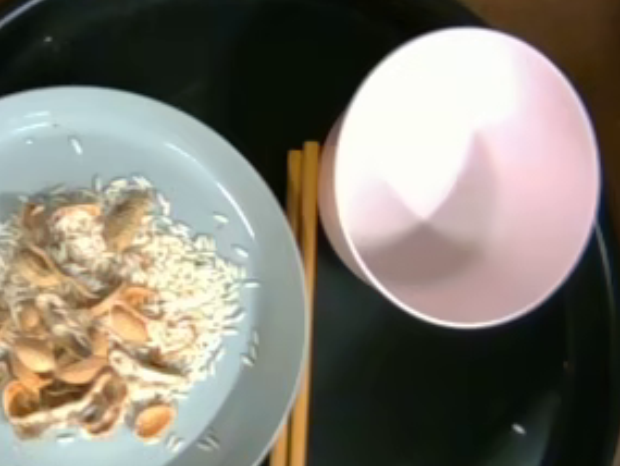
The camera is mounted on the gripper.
<question>Depth estimate for the point at 233,170, please.</question>
<answer>11.6 in.</answer>
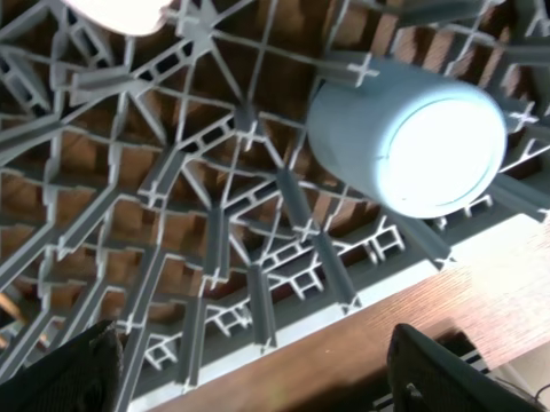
<question>Depth estimate for the point at 174,325, please.</question>
<answer>11.8 in.</answer>
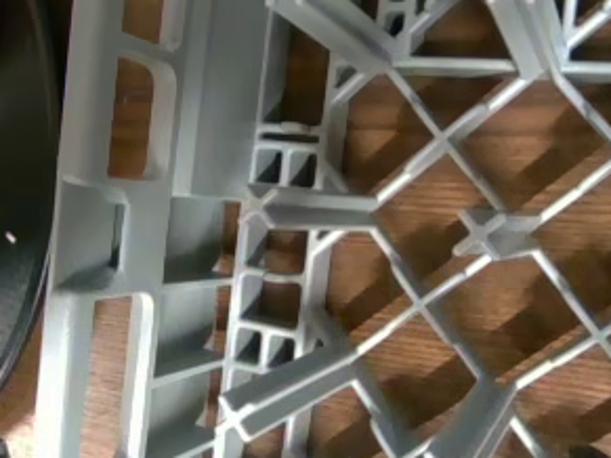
<question>Depth estimate for the point at 51,125, please.</question>
<answer>12.1 in.</answer>
